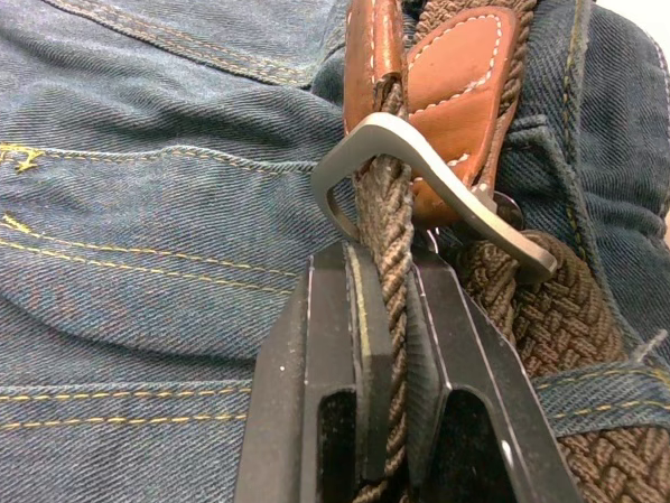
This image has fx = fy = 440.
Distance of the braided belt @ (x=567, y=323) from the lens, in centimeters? 8.4 cm
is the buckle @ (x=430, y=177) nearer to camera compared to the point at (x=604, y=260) yes
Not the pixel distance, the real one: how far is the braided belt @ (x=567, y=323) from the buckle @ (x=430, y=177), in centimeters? 4.2 cm
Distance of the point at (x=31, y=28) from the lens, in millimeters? 193 mm
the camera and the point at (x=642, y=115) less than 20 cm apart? yes
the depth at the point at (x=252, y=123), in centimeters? 14.1 cm
